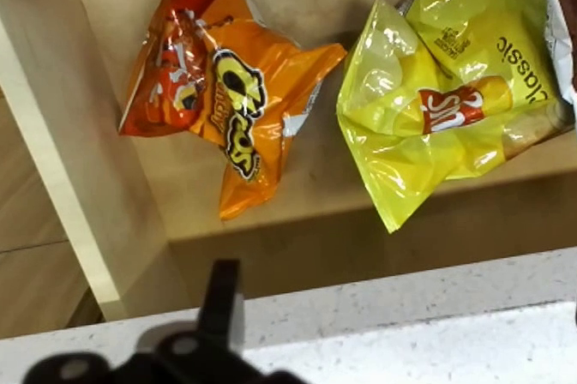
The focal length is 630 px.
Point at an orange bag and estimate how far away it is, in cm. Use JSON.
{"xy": [225, 78], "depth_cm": 30.4}
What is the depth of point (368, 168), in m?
0.324
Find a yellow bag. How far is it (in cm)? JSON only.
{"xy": [446, 117], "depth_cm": 30.5}
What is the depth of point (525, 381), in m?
0.257
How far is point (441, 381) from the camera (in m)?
0.259
